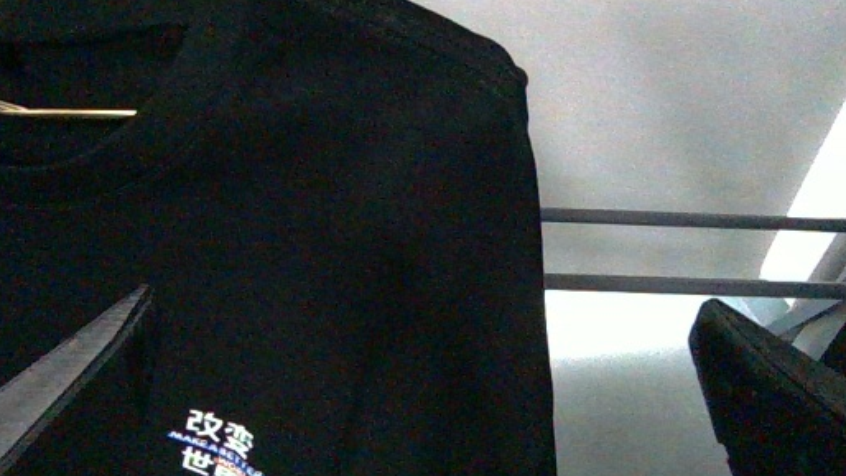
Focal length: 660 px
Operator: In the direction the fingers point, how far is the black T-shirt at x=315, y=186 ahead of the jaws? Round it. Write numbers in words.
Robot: fourteen centimetres
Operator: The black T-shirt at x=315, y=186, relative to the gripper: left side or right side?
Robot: left
